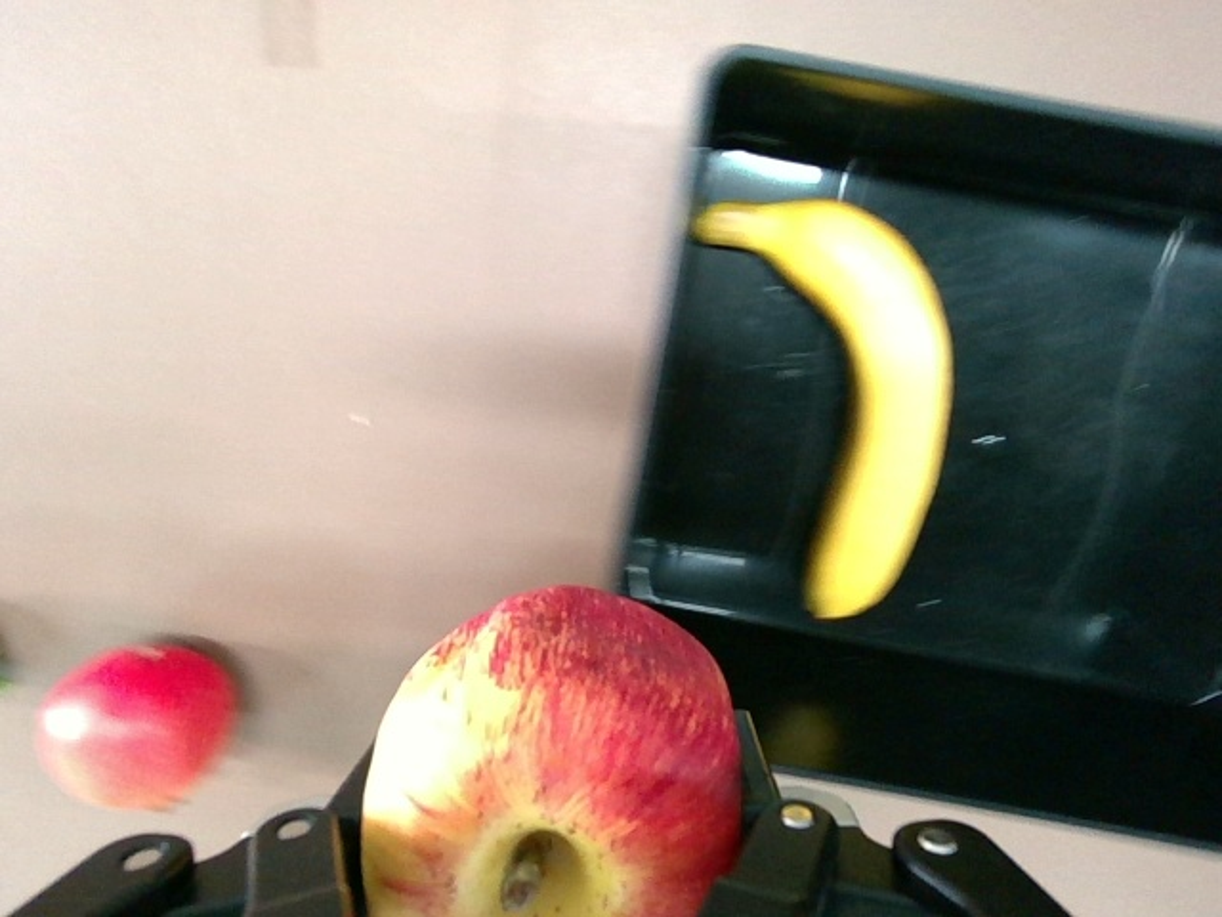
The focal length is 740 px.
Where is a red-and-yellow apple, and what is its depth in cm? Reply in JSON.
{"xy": [556, 736], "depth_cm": 11.2}
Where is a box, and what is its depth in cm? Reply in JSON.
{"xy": [1070, 572], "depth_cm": 35.5}
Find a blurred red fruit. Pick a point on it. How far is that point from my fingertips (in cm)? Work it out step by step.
Where the fingertips would meet: pixel (570, 746), depth ~ 16.4 cm
Blurred red fruit: pixel (136, 723), depth ~ 34.3 cm
Ahead = object depth - fingertip depth = 34.3 - 16.4 = 17.9 cm
Right of the fingertips ~ -21.5 cm
Down from the fingertips ~ 5.8 cm
Straight-line distance = sqrt(ahead**2 + right**2 + down**2) = sqrt(17.9**2 + (-21.5)**2 + 5.8**2) = 28.6 cm
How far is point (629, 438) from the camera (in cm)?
35.0
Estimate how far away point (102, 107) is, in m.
0.319
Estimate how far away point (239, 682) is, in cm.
40.4
